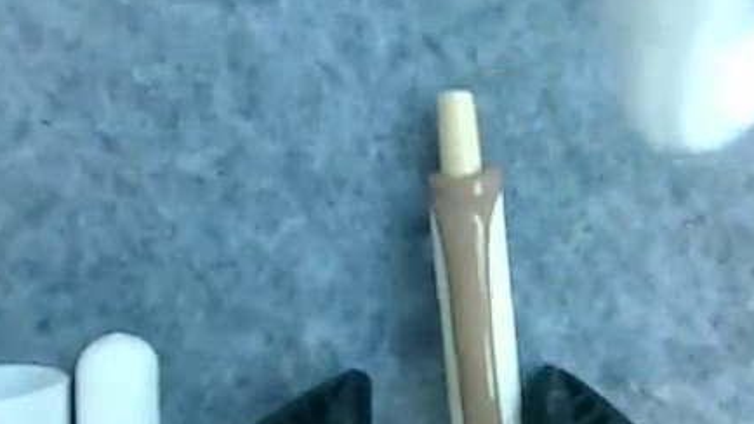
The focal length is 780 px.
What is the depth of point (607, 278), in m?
0.118
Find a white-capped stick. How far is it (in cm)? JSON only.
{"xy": [119, 417], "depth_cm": 10.8}
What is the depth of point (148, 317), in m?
0.116
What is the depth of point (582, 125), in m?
0.115
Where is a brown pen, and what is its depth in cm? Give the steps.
Position in the image: (476, 331)
Opposite edges: (447, 379), (518, 373)
Span in the image = √((518 - 447)² + (379 - 373)²) = 71 px
Actual span ≈ 1.0 cm
Distance from the camera = focal length × actual span / span in the image = 780 × 1.0 / 71 = 11.0 cm
